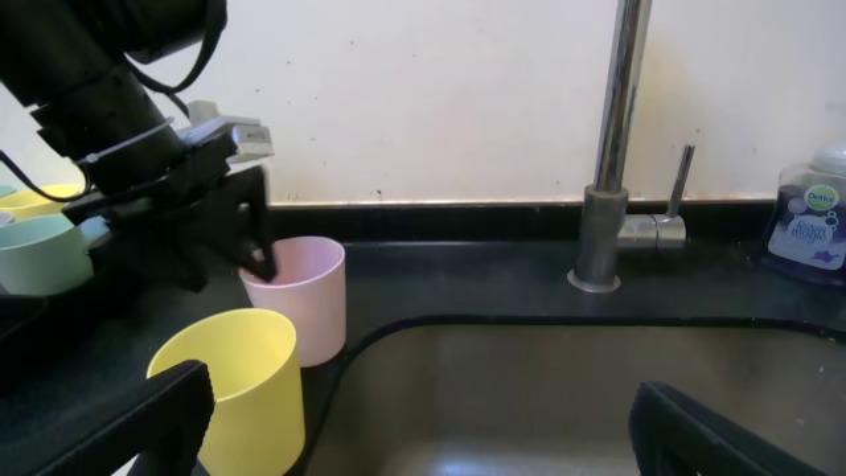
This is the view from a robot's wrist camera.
Q: Does steering the gripper right carry it toward the pink cup located at column 307, row 296? Yes or no?
A: no
Q: If the robot picked up the pink cup located at column 307, row 296, which horizontal direction would it need to carry it to reach the faucet located at column 611, row 158?
A: right
Q: In the image, going from the pink cup located at column 307, row 296 to the faucet located at column 611, row 158, is the direction up or down?
A: up
